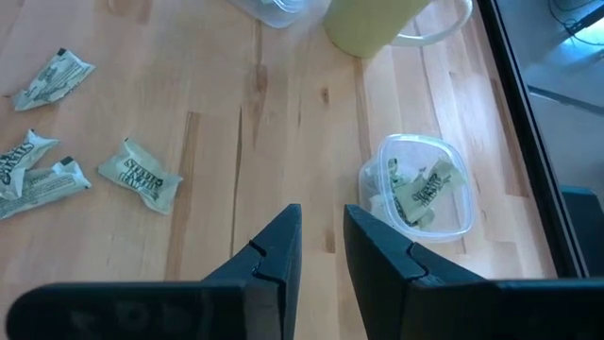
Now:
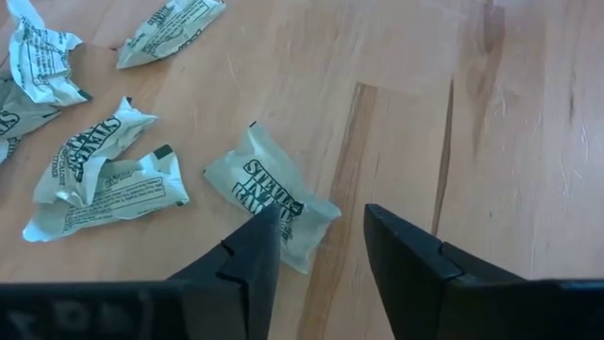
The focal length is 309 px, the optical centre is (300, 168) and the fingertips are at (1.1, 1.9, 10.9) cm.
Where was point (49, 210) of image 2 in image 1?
out of view
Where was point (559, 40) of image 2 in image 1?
[293, 85]
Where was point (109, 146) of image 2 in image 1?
[26, 161]
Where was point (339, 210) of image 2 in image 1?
[183, 178]
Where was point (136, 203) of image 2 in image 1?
[55, 192]
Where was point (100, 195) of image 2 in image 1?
[26, 191]
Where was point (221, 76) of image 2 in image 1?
[99, 111]
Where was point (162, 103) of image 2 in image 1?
[58, 131]
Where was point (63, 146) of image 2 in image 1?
out of view
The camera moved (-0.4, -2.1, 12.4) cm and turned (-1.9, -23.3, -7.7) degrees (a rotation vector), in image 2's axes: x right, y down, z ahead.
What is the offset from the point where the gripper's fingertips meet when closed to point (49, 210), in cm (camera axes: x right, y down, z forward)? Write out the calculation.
Same point in image 1: out of view, so can't triangulate
Estimated depth ≈ 11.6 cm
Right of the camera ≈ -9.6 cm
Down from the camera ≈ 1.6 cm
Offset = (right, down, depth) - fingertips = (-9.6, 1.6, 11.6) - (1.1, 1.9, 10.9) = (-10.7, -0.3, 0.7) cm
Is that point where the fingertips would close? no
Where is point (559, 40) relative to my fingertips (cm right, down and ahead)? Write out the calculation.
Same point in image 1: (293, 85)
Lens distortion: small
Corrected for the turn = (293, 85) rotated by (1.9, 23.3, 7.7) degrees = (439, 75)
Shift in x = 439 - 559 = -120 px
Pixels from centre = 439 - 300 = 139 px
Depth = (focal length · move right - pixels from centre · move ahead) / shift = (309 · (-0.4) - 139 · 12.4) / (-120) = (-123.6 - 1723.6) / (-120) = -1847.2 / (-120) = 15.4 cm
Right of the camera ≈ 13.1 cm
Down from the camera ≈ -6.5 cm
Offset = (right, down, depth) - fingertips = (13.1, -6.5, 15.4) - (1.1, 1.9, 10.9) = (12.0, -8.4, 4.5) cm
Is that point where the fingertips would close? no
